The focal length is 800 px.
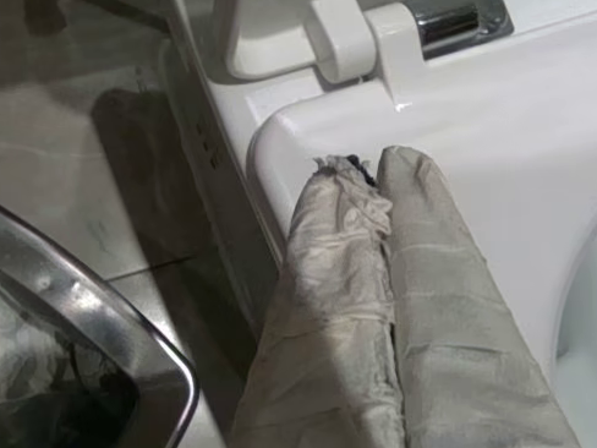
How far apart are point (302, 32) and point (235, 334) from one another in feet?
1.453

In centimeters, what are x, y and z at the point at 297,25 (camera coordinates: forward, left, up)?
(33.7, -0.1, 8.4)

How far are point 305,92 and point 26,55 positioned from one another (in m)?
0.491

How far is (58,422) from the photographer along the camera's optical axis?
1.556ft

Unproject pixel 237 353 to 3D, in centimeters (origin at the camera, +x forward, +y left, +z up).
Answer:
(73.5, 5.4, -11.9)

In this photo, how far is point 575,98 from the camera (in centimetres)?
35.1

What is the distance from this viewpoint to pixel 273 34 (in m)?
0.335

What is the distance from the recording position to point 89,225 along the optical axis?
72.9 cm

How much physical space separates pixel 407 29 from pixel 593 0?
0.105m

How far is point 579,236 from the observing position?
35.1cm

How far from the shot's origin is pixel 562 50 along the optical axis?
35.2 centimetres

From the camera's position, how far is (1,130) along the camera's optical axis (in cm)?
73.2

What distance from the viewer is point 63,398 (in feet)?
1.594

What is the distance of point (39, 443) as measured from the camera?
0.462 m

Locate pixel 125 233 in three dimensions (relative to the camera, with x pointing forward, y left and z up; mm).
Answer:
(733, 156, -9)
